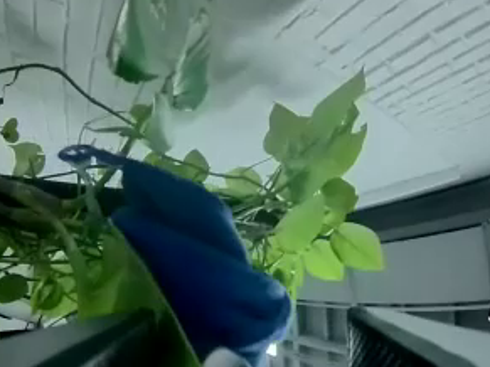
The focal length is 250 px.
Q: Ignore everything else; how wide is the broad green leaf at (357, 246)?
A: 0.128 metres
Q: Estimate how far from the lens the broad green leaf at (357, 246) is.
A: 0.653 metres
